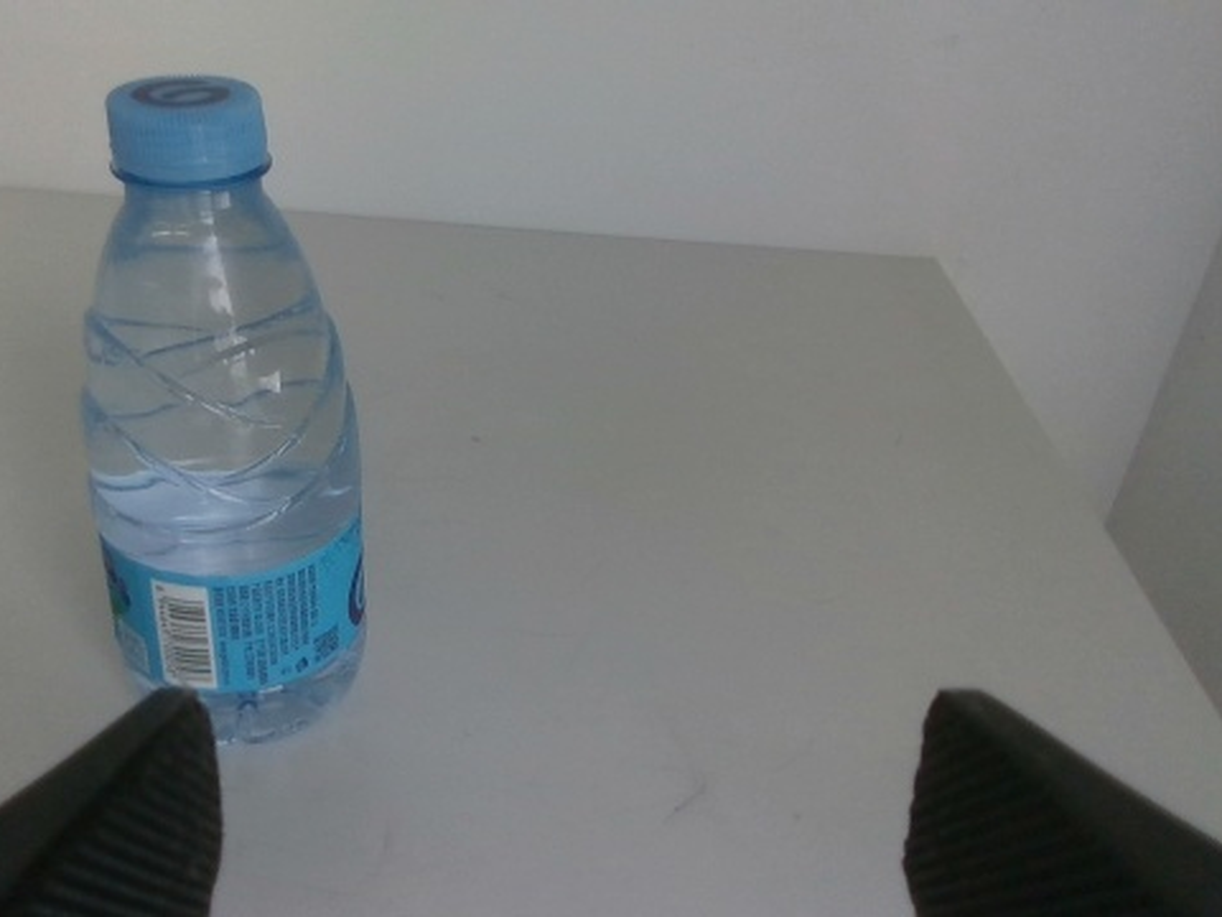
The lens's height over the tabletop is 22.3 cm.
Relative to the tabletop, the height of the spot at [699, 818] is 0.0 cm.
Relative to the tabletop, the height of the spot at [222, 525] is 6.8 cm.
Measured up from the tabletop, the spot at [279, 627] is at 3.7 cm.
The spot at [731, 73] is 9.2 cm above the tabletop.
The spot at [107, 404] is 9.5 cm above the tabletop.
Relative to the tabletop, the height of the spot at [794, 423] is 0.0 cm.
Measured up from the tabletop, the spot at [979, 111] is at 8.2 cm.
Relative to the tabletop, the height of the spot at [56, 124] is 4.1 cm.
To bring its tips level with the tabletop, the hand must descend 13.3 cm.
